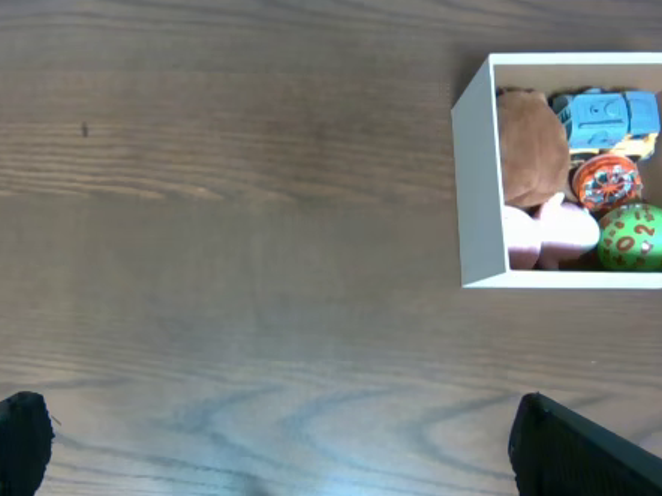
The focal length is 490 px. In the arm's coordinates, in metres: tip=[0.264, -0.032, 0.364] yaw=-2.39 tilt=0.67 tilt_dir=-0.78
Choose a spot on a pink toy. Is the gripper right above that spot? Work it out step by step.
Pink toy: at (548, 239)
Where the gripper would land: (279, 365)
Error right in the picture ~ 0.240 m
Error up in the picture ~ 0.114 m
Picture right, in the arm's axes = (cos(yaw), sin(yaw)) = (cos(-2.39), sin(-2.39)) = (-0.731, -0.683)
Picture up, in the arm's axes = (-sin(yaw), cos(yaw)) = (0.683, -0.731)
Move = error right * picture right + error up * picture up = 0.240 * (-0.731, -0.683) + 0.114 * (0.683, -0.731) = (-0.098, -0.247) m
New position = tip + move = (0.264, -0.032) + (-0.098, -0.247) = (0.166, -0.279) m
Distance to move = sqrt((-0.098)**2 + (-0.247)**2) = 0.266 m
Lined up (within 0.02 m)? 0.266 >= 0.02, so no
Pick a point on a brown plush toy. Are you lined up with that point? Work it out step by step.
Brown plush toy: at (535, 159)
Where the gripper would land: (279, 365)
Error right in the picture ~ 0.216 m
Error up in the picture ~ 0.176 m
Picture right, in the arm's axes = (cos(yaw), sin(yaw)) = (cos(-2.39), sin(-2.39)) = (-0.731, -0.683)
Picture up, in the arm's axes = (-sin(yaw), cos(yaw)) = (0.683, -0.731)
Move = error right * picture right + error up * picture up = 0.216 * (-0.731, -0.683) + 0.176 * (0.683, -0.731) = (-0.038, -0.276) m
New position = tip + move = (0.264, -0.032) + (-0.038, -0.276) = (0.226, -0.308) m
Distance to move = sqrt((-0.038)**2 + (-0.276)**2) = 0.279 m
Lined up (within 0.02 m)? 0.279 >= 0.02, so no
